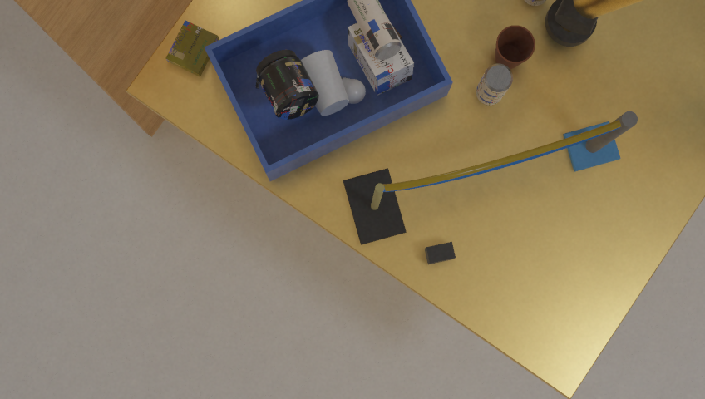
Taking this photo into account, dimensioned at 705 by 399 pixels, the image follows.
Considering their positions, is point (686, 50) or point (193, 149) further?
point (193, 149)

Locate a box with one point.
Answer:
(191,48)

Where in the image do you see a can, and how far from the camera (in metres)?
[494,84], 2.104 metres

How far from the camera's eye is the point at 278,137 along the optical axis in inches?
87.45

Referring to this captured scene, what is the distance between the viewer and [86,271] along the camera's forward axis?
2.994m

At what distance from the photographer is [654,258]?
2.206 m

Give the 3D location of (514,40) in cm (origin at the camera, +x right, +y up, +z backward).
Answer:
(31.0, 30.6, -221.9)

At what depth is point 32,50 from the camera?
10.030ft

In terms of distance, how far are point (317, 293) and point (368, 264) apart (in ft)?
0.497

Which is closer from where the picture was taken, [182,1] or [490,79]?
[490,79]

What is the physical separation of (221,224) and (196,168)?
0.163m

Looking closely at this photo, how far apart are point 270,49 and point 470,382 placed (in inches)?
45.42

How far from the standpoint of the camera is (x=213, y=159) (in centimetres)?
303.0

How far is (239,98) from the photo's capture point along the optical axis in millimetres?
2229

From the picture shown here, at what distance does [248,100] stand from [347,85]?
0.198 m

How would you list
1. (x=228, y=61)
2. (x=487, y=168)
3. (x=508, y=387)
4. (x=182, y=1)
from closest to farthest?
(x=487, y=168) → (x=228, y=61) → (x=182, y=1) → (x=508, y=387)

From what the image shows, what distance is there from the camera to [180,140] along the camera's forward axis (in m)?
3.035

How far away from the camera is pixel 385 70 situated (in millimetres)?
2130

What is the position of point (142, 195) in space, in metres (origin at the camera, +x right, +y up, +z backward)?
(-0.548, 0.010, -3.018)
